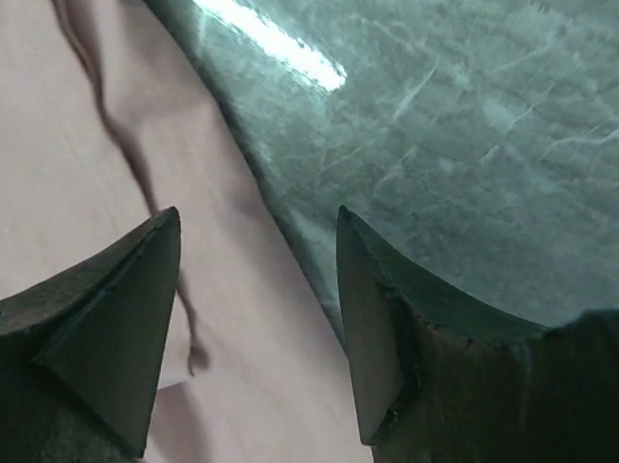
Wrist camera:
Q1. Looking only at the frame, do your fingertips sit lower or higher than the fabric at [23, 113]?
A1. Lower.

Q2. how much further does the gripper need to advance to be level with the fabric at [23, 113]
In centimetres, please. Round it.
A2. Roughly 5 centimetres.

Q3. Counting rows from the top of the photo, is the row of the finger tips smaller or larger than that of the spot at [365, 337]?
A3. Smaller.

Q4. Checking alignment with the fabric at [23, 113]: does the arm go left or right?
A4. Left.

